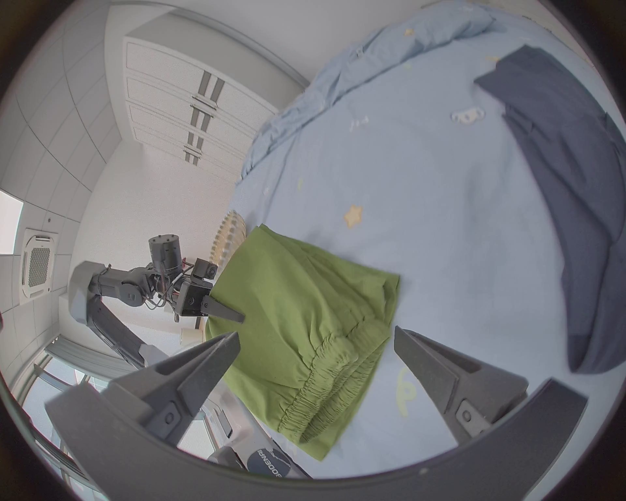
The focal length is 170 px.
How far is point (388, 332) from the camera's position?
155mm

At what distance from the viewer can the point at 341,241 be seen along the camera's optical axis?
257mm

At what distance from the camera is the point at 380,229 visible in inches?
8.35

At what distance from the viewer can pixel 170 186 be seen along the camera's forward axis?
6.417ft

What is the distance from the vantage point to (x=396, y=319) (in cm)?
16.2

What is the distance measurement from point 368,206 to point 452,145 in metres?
0.147

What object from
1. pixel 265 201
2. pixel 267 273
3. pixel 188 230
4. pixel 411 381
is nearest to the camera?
pixel 411 381

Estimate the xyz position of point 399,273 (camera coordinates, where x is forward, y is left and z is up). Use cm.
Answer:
(17.7, -9.8, -2.5)

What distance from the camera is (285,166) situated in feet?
1.774

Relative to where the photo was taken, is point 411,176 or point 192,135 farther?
point 192,135

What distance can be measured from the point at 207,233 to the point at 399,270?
305.1cm

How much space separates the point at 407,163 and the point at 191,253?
11.310 ft

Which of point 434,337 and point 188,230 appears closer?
point 434,337

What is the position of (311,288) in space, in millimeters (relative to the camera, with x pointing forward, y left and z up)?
(187, 1, -41)

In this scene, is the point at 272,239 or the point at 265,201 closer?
the point at 272,239

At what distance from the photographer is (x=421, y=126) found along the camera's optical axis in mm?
198

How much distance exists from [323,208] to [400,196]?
149mm

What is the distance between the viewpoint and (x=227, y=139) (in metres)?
1.388

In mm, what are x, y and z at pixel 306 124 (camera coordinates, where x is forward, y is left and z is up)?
(556, 21, 490)

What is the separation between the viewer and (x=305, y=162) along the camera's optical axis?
17.21 inches

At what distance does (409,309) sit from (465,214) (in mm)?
117

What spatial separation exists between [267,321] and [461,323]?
22.1 centimetres

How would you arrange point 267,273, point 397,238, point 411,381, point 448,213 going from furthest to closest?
point 267,273 > point 397,238 > point 448,213 > point 411,381
